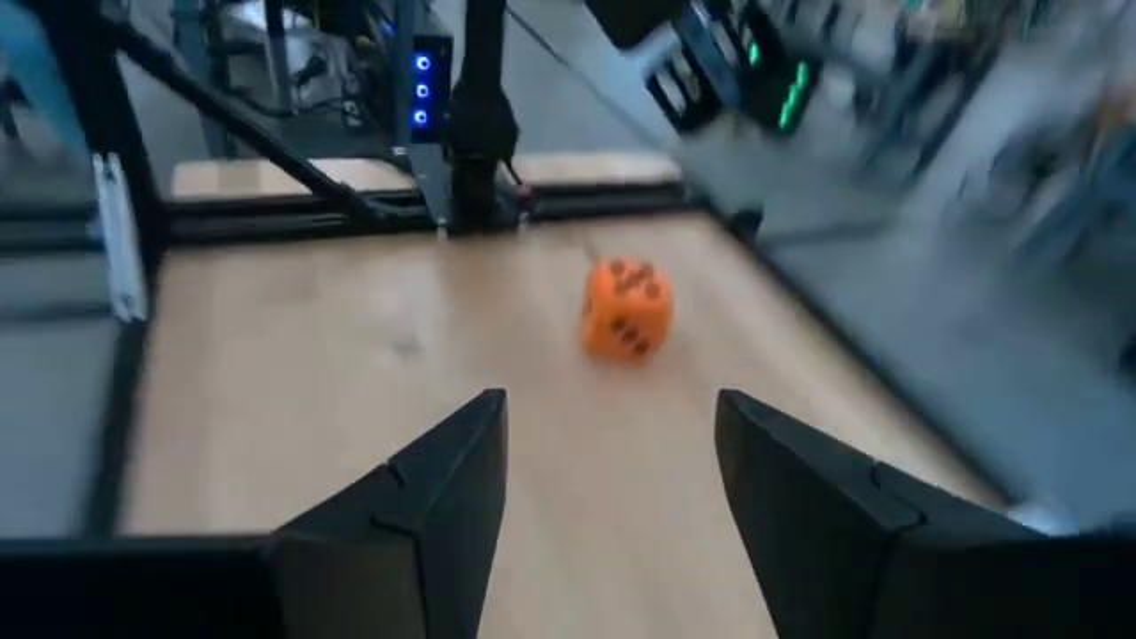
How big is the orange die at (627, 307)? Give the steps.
True span ≈ 10.4 cm
Edge pixels: (627, 260), (627, 359)
Apparent span = 359 - 260 = 99 px
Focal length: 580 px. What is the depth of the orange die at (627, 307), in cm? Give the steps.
Depth = focal length · true span / apparent span = 580 · 10.4 / 99 = 60.9 cm
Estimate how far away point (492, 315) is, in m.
0.63
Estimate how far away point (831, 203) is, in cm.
306.1
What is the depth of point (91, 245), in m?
0.58
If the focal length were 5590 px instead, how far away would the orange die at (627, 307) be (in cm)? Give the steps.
Depth = focal length · true span / apparent span = 5590 · 10.4 / 99 = 587.2 cm
